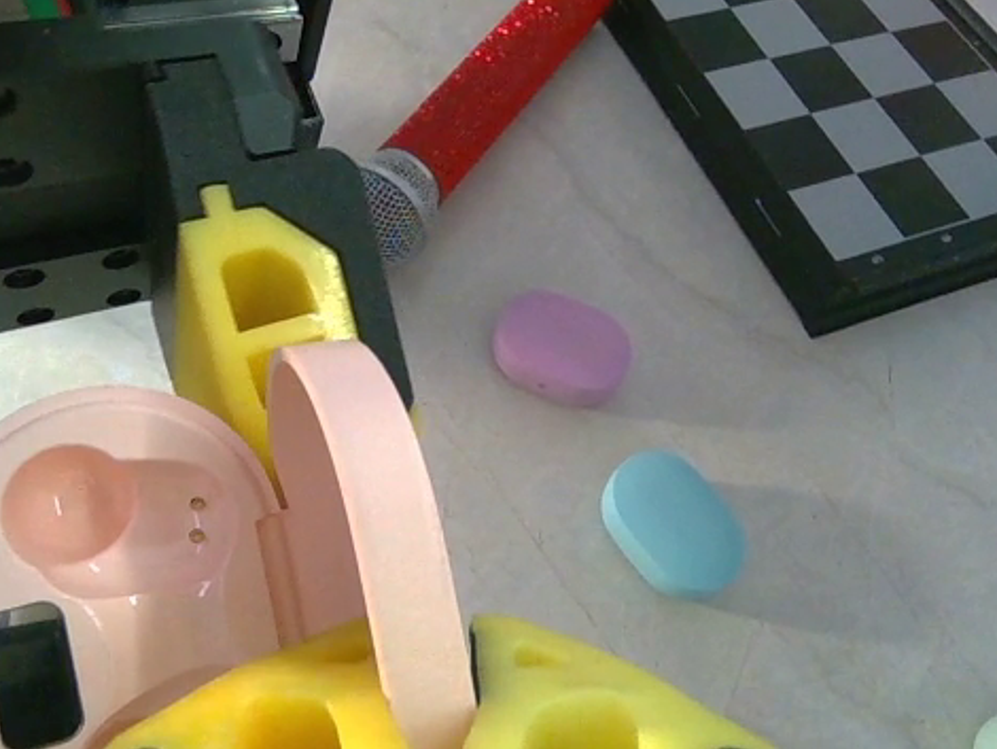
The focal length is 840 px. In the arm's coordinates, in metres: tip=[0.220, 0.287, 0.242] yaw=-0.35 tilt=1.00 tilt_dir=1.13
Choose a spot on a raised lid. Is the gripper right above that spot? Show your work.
Raised lid: pixel (361, 516)
Spot straight below the gripper: (438, 663)
Gap right in the picture ≈ -0.010 m
Gap up in the picture ≈ 0.007 m
Picture right, in the arm's axes = (cos(yaw), sin(yaw)) = (cos(-0.35), sin(-0.35)) = (0.939, -0.343)
Picture up, in the arm's axes = (-sin(yaw), cos(yaw)) = (0.343, 0.939)
Move = gap right · picture right + gap up · picture up = -0.010 · (0.939, -0.343) + 0.007 · (0.343, 0.939) = (-0.007, 0.010) m
Target = tip + move = (0.220, 0.287) + (-0.007, 0.010) = (0.213, 0.297) m
Distance to move = √((-0.007)² + 0.010²) = 0.012 m
Lined up (within 0.02 m)? 0.012 < 0.02, so yes
